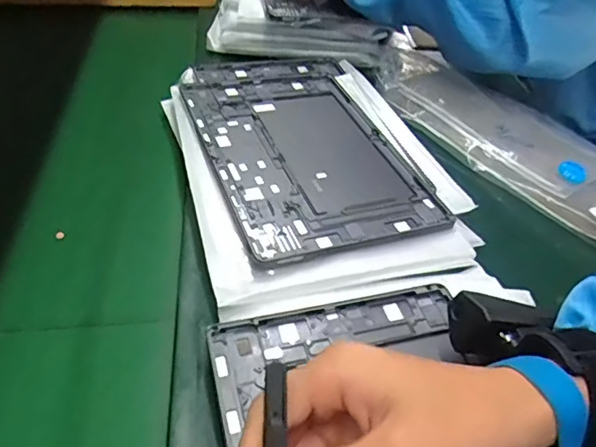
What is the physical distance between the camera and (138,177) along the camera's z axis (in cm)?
48.5

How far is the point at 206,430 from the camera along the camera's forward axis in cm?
31.1

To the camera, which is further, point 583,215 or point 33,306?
point 583,215

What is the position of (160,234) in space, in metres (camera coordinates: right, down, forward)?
(-0.113, 0.009, 0.445)

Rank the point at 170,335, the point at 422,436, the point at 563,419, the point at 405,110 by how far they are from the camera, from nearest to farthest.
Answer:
the point at 422,436 → the point at 563,419 → the point at 170,335 → the point at 405,110

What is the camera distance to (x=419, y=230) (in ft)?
1.42

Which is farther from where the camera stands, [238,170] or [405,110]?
[405,110]

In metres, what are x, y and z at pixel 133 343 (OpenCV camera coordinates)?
(-0.110, 0.081, 0.363)

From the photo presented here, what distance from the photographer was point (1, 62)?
0.68 metres

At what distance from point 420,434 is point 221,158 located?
30.8 centimetres

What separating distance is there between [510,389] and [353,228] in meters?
0.19

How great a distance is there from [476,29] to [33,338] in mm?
483

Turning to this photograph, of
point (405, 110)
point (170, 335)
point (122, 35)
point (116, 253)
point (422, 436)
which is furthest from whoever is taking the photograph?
point (122, 35)

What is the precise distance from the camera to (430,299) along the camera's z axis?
38.6 cm

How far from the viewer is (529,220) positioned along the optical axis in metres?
0.50

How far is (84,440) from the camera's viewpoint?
1.021 ft

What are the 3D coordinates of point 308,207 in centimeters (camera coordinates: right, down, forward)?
(0.9, -1.3, 44.0)

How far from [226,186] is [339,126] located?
150 millimetres

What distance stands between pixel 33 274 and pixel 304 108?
0.30 metres

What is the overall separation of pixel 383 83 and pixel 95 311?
0.40 metres

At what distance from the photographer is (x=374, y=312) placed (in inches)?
14.80

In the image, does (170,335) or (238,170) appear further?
(238,170)

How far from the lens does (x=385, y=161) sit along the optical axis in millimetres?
500
